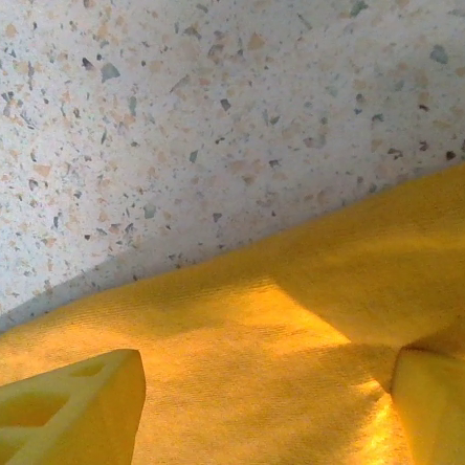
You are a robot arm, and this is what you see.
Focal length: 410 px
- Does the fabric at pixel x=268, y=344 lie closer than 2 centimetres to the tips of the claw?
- yes
